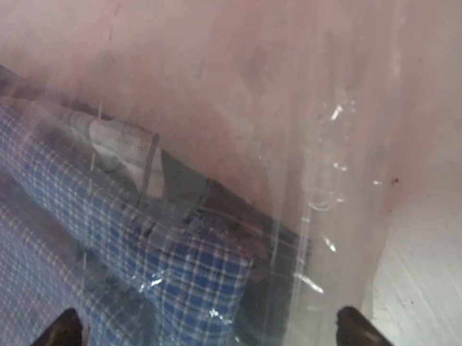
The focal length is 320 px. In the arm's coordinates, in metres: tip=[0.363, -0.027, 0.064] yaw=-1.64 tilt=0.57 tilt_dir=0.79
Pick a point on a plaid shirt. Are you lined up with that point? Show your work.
Plaid shirt: pixel (49, 243)
Where the gripper would land: (234, 299)
Gap right in the picture: about -0.087 m
Gap up in the picture: about 0.004 m
Picture right, in the arm's axes = (cos(yaw), sin(yaw)) = (cos(-1.64), sin(-1.64)) = (-0.069, -0.998)
Picture up, in the arm's axes = (-sin(yaw), cos(yaw)) = (0.998, -0.069)
Move = gap right * picture right + gap up * picture up = -0.087 * (-0.069, -0.998) + 0.004 * (0.998, -0.069) = (0.010, 0.087) m
Target = tip + move = (0.363, -0.027) + (0.010, 0.087) = (0.373, 0.060) m
Distance to move = sqrt(0.010^2 + 0.087^2) = 0.088 m
Lined up (within 0.02 m)? 0.088 >= 0.02, so no
